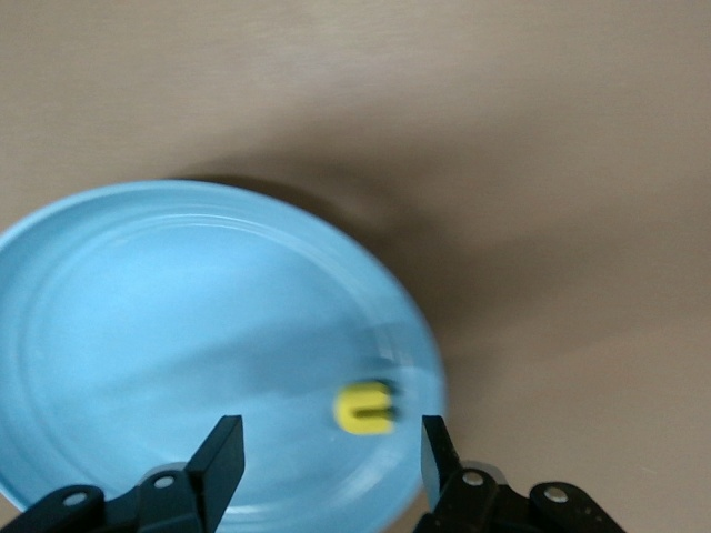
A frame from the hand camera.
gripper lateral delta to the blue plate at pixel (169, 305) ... left 7 centimeters
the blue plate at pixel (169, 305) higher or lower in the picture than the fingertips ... higher
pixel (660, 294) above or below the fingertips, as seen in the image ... above
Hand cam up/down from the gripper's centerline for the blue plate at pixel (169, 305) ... up
